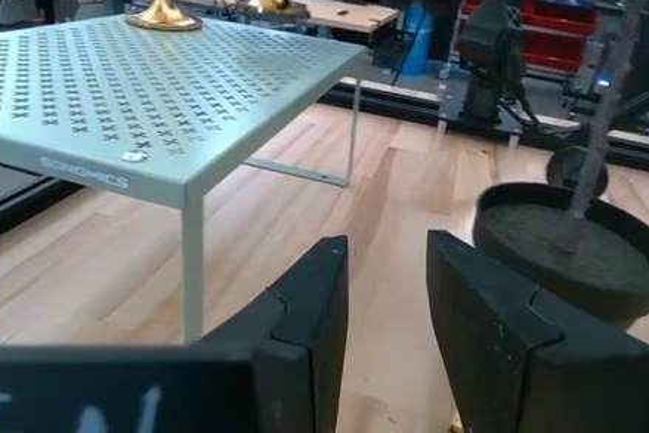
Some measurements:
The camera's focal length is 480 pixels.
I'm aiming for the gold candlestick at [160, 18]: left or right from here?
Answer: Left
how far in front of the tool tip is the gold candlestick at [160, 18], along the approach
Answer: 34.2 centimeters
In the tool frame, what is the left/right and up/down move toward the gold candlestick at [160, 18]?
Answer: Left by 17.5 centimeters, then up by 3.9 centimeters
